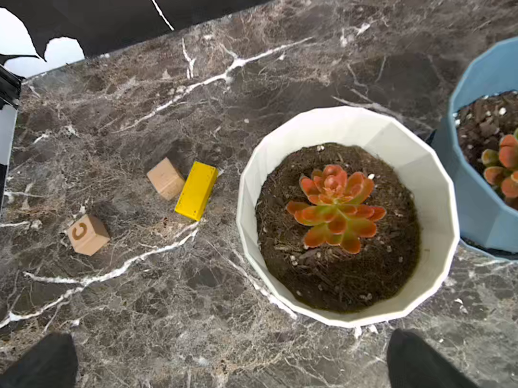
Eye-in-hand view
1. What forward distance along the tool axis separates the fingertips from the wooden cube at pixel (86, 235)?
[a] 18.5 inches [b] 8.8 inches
b
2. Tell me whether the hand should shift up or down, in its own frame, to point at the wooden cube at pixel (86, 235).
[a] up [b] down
b
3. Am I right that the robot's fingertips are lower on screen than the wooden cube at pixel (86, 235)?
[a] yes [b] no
a
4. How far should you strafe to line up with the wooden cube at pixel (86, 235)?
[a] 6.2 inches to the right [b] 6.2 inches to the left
b
